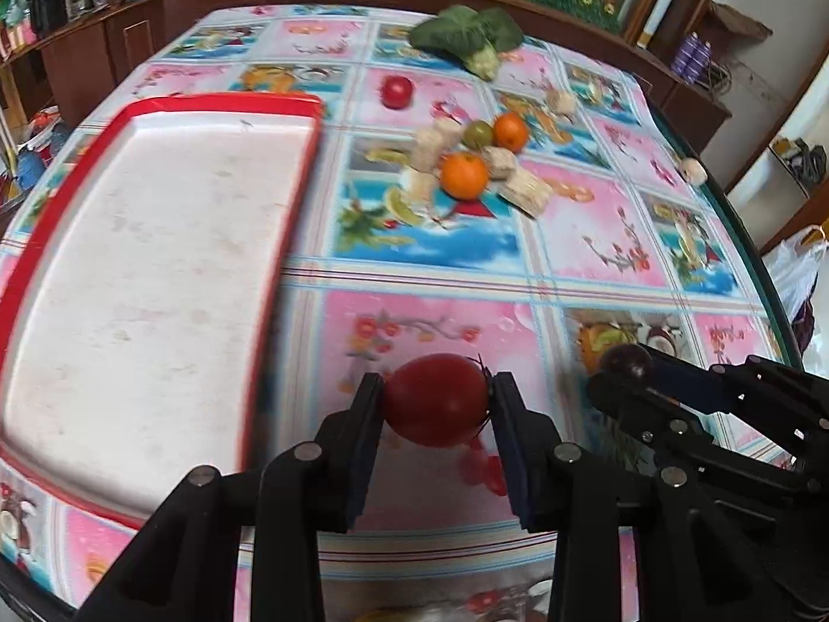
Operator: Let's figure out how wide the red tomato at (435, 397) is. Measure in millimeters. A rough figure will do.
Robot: 31 mm.
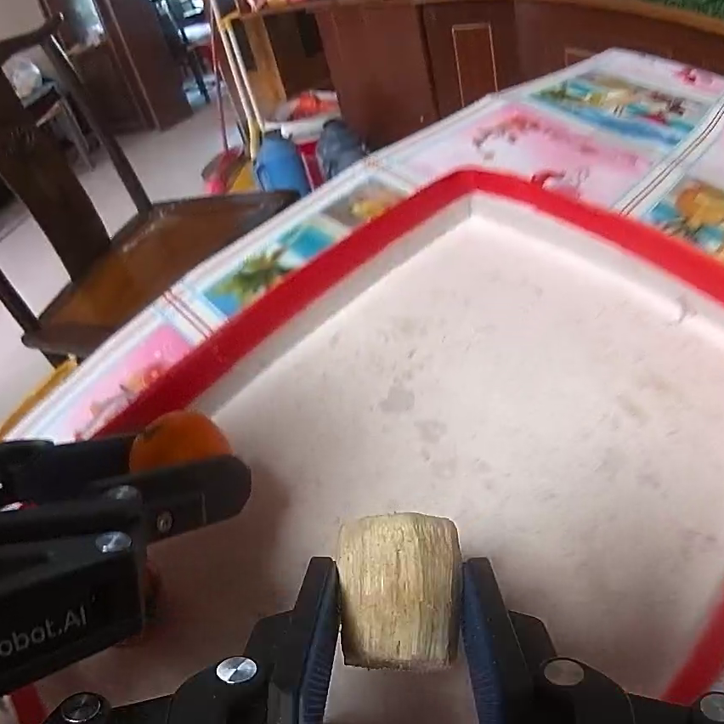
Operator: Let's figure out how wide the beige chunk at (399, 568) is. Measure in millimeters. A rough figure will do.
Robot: 25 mm.
